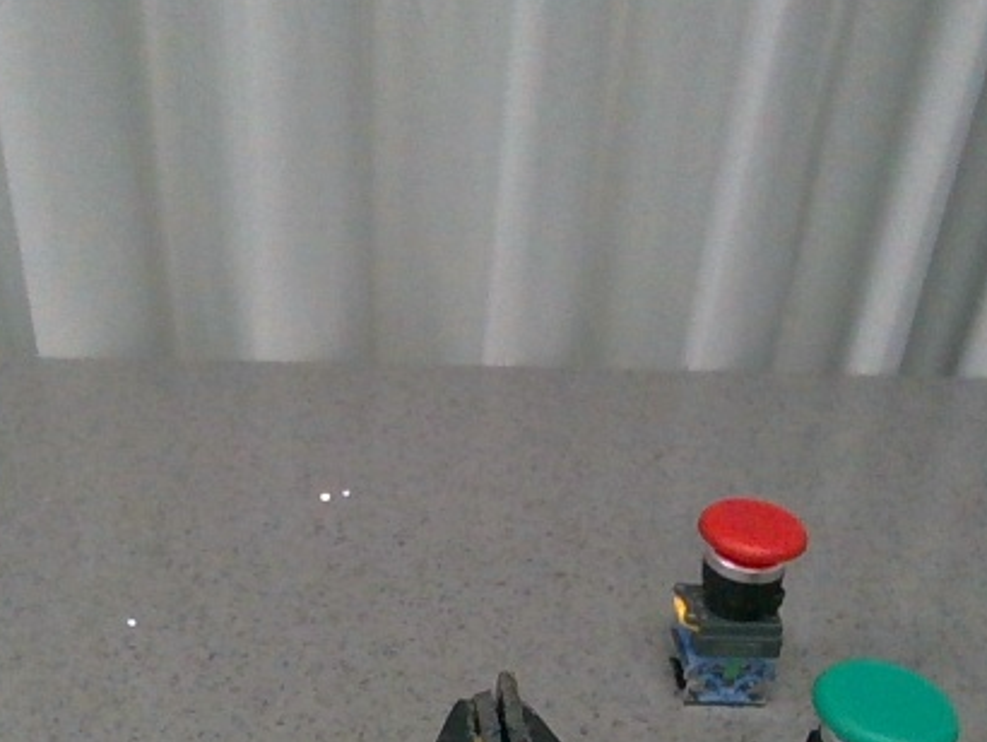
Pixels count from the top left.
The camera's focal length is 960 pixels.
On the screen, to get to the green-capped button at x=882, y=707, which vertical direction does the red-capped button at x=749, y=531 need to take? down
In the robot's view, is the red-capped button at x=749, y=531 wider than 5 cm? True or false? false
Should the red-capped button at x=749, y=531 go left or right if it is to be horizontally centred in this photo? left
